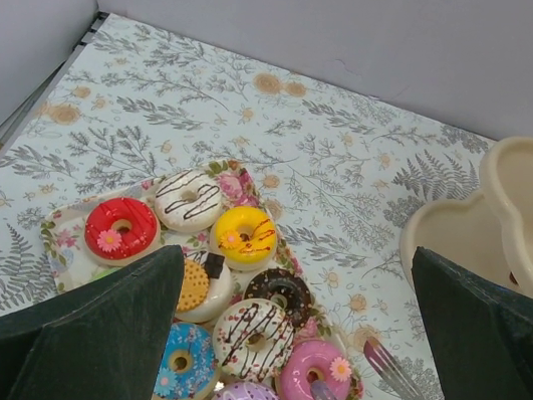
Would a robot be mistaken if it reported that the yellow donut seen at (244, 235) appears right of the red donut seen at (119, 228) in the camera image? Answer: No.
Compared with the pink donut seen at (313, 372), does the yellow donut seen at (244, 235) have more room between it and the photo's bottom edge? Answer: Yes.
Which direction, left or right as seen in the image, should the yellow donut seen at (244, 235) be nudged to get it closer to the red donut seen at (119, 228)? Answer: Left.
